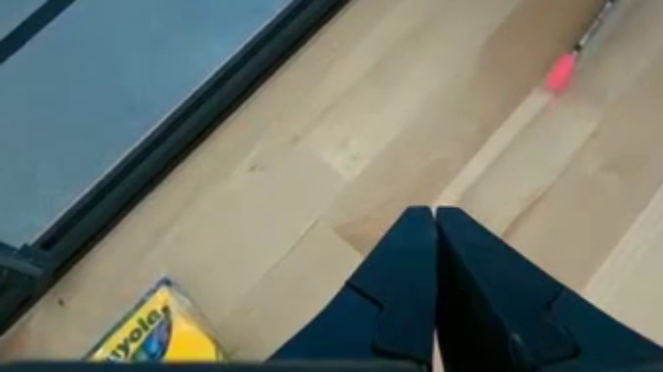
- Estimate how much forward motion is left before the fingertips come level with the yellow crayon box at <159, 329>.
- 18.1 cm
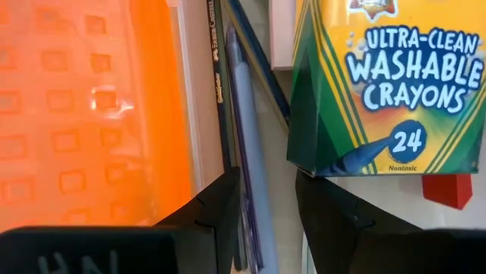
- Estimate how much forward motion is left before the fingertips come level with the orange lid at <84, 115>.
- 1.7 cm
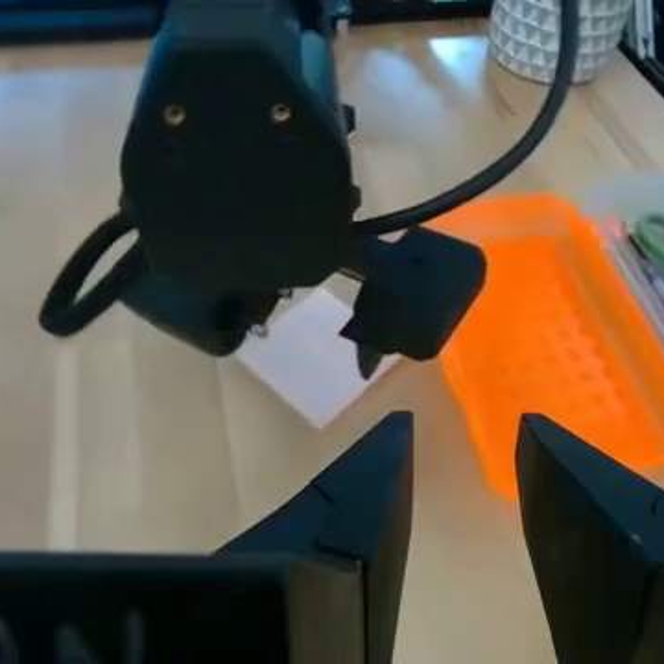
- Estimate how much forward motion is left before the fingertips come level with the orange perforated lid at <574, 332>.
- 28.9 cm
